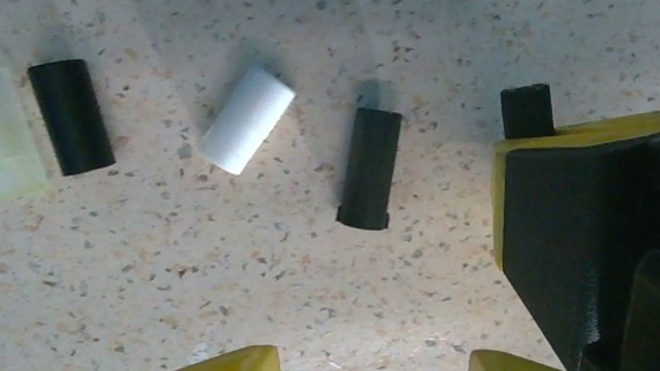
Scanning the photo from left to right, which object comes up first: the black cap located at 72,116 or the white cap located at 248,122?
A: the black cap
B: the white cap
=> A: the black cap
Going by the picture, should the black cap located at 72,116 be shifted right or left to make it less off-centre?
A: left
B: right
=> B: right
